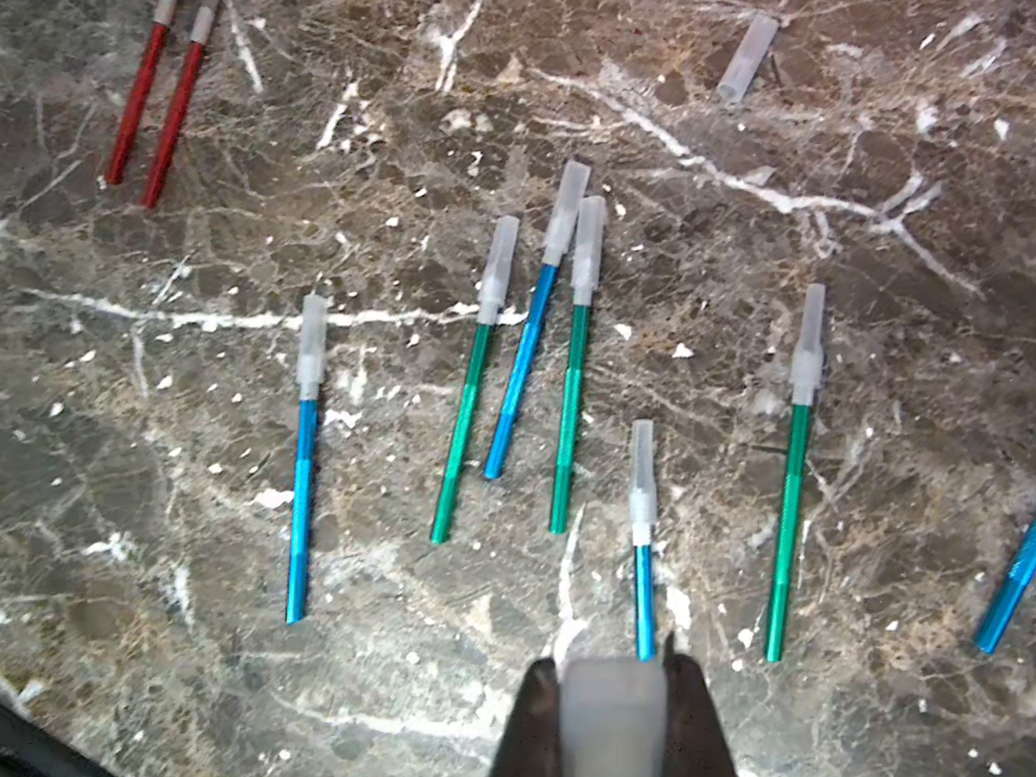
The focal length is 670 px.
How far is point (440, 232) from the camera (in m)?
0.339
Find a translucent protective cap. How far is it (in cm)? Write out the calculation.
Location: (493, 283)
Edges: (487, 324), (506, 216)
Span in the image = √((506 - 487)² + (324 - 216)²) = 110 px
Physical span ≈ 4.9 cm
Distance from the camera = focal length × physical span / span in the image = 670 × 4.9 / 110 = 29.8 cm
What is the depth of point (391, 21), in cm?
37.2
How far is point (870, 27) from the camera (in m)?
0.313
